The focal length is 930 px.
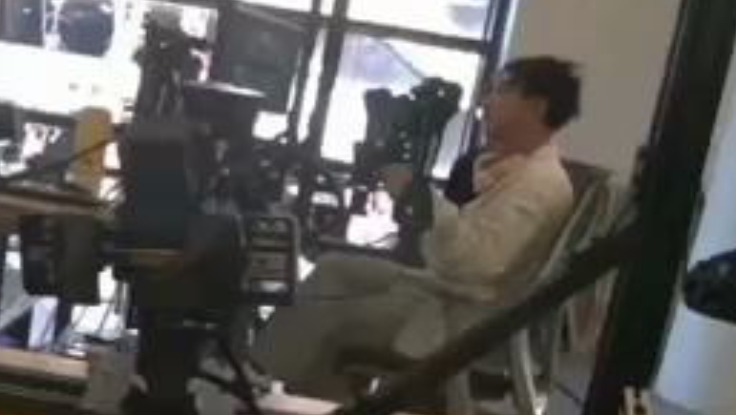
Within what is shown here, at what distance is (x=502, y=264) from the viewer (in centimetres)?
224.0

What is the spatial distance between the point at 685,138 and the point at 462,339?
226 mm

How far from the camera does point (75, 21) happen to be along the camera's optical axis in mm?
3965

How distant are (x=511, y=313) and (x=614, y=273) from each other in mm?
86

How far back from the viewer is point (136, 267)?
22.25 inches

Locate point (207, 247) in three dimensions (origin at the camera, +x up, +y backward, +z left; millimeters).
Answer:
(-24, -555, 97)

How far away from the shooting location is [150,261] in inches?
22.31

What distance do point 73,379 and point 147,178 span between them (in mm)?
290

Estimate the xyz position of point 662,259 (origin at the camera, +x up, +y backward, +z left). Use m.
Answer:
(-0.042, -0.774, -0.223)

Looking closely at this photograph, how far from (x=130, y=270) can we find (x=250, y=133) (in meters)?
0.13

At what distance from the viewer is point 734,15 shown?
2.513ft

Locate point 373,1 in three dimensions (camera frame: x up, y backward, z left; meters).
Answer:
(0.874, -4.112, -0.004)

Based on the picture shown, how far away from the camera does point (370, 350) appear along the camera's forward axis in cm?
240.3

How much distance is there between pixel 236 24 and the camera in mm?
4058

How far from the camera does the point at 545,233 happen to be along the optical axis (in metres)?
2.28

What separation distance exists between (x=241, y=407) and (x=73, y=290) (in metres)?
0.26

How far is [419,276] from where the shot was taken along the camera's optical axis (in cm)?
237.4
